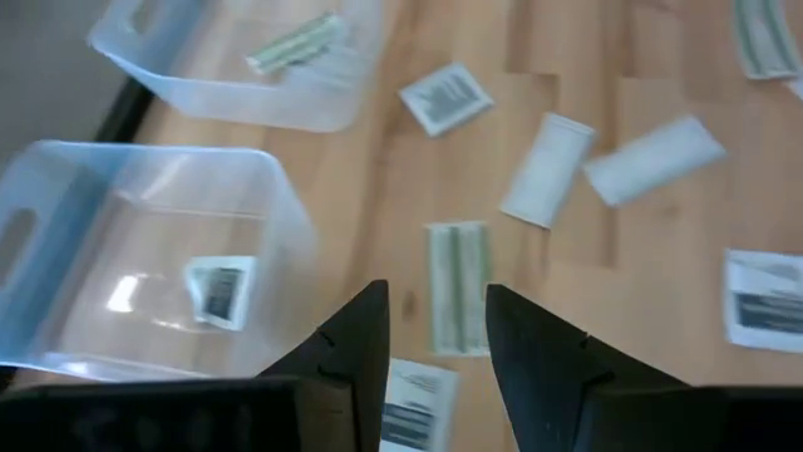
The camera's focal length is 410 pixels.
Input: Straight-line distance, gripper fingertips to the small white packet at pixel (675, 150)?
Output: About 25.6 cm from the small white packet at pixel (675, 150).
